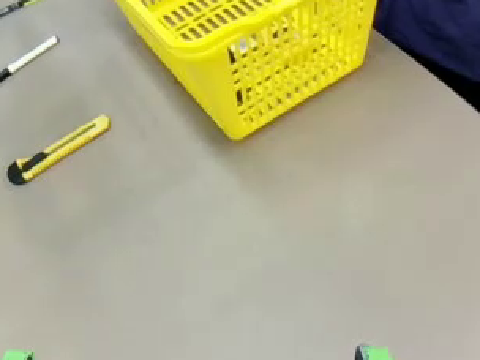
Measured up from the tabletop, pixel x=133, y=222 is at 0.0 centimeters.
